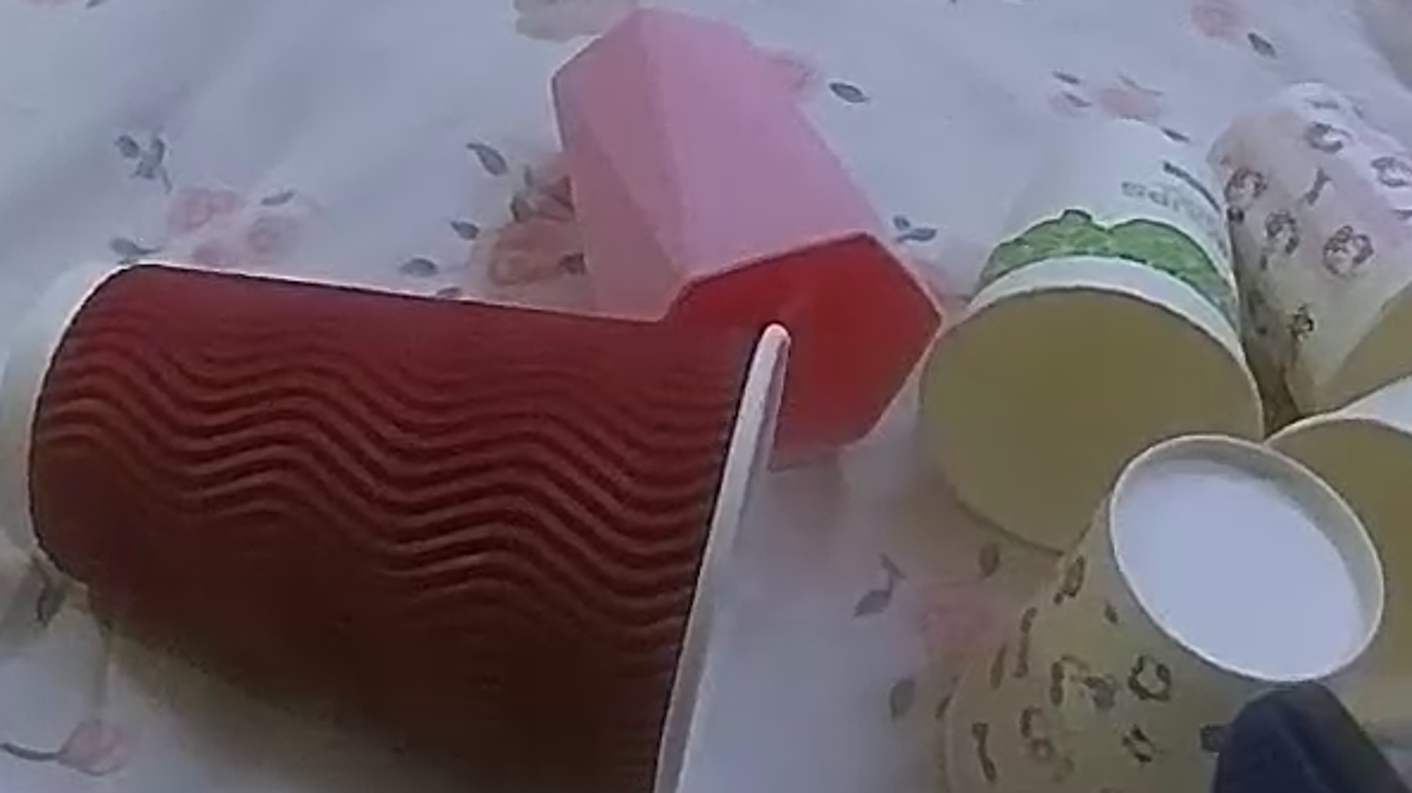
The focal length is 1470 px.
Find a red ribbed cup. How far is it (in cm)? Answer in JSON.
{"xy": [455, 532], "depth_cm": 21.7}
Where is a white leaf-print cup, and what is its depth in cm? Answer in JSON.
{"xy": [1367, 275], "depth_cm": 29.4}
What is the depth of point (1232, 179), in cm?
33.5
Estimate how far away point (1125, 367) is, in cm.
27.5
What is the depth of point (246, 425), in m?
0.230
